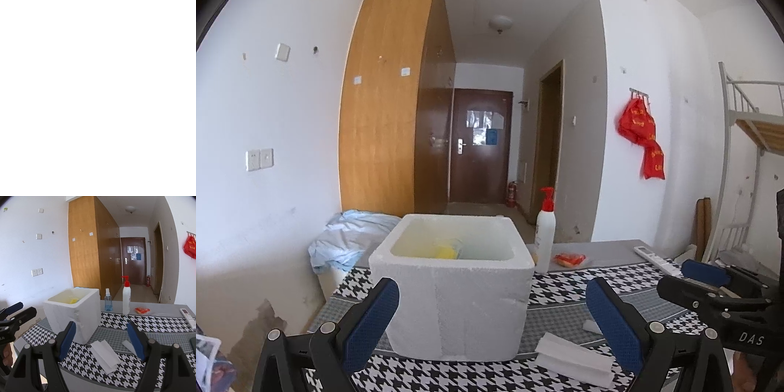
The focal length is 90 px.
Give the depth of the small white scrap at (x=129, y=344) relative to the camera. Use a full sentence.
The camera sees the small white scrap at (x=129, y=344) at a depth of 269 mm.
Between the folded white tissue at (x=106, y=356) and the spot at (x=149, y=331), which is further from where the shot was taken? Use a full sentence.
Of the spot at (x=149, y=331) and the folded white tissue at (x=106, y=356), the more remote from the camera is the spot at (x=149, y=331).
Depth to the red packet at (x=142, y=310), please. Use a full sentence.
The image puts the red packet at (x=142, y=310) at a depth of 442 mm.
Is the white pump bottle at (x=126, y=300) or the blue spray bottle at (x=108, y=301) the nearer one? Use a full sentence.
Of the white pump bottle at (x=126, y=300) and the blue spray bottle at (x=108, y=301), the one in front from the camera's view is the white pump bottle.
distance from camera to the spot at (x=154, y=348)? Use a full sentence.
The spot at (x=154, y=348) is at a depth of 57 mm.
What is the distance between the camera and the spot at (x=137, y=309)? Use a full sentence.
The depth of the spot at (x=137, y=309) is 467 mm.
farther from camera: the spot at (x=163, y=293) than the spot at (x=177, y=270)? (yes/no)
Yes.
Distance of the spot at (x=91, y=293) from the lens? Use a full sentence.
The estimated depth of the spot at (x=91, y=293) from the camera is 339 mm.
